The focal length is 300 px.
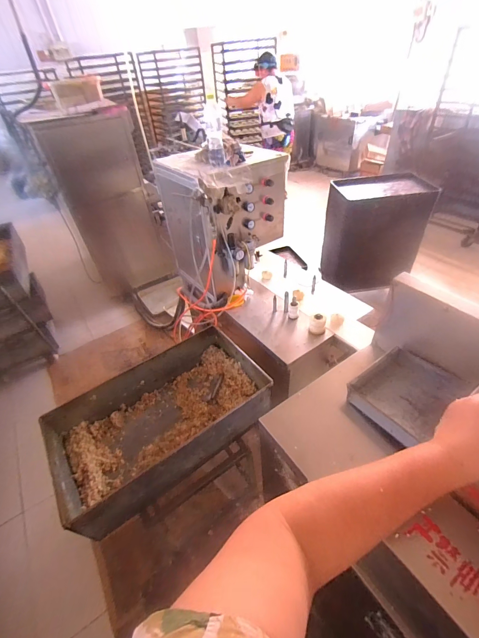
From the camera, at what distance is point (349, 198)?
2.064 m

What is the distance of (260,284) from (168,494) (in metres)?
1.079

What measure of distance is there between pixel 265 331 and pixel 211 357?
0.933 feet

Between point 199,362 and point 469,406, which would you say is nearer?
point 469,406

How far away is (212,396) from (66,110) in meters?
2.342

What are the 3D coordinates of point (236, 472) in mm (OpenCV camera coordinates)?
(-16, 766, 1476)

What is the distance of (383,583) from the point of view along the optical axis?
0.429 m

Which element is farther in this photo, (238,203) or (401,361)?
(238,203)

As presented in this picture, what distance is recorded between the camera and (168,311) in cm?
280.4

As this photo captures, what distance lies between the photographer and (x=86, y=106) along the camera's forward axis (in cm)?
215.1

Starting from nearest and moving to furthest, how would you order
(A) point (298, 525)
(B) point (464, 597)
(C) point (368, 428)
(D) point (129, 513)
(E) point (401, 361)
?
(A) point (298, 525)
(B) point (464, 597)
(C) point (368, 428)
(E) point (401, 361)
(D) point (129, 513)

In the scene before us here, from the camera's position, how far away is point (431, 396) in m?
0.729

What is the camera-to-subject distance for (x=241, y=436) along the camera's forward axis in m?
1.143

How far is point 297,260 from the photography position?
2883mm

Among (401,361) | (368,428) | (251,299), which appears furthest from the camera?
(251,299)

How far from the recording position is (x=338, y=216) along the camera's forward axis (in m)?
2.153

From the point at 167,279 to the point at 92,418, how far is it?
1.834 meters

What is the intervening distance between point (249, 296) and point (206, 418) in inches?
25.38

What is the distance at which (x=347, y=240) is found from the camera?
2162 millimetres

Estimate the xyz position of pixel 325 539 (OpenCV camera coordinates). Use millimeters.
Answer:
(84, 216, 287)

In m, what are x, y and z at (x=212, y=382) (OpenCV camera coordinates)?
(-0.121, 0.284, 1.326)

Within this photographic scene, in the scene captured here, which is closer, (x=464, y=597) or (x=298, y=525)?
(x=298, y=525)

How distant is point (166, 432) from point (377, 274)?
1.783m
